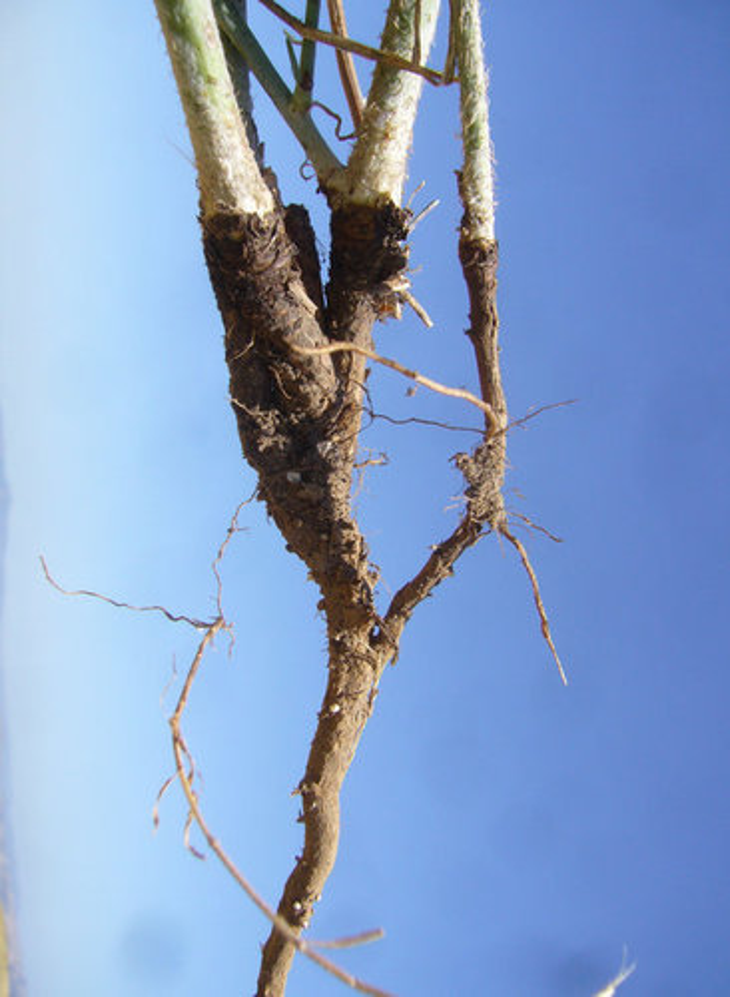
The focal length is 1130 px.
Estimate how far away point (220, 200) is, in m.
0.209
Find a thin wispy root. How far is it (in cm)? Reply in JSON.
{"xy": [405, 373], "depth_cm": 18.0}
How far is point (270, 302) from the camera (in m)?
0.221
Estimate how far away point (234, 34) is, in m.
0.228
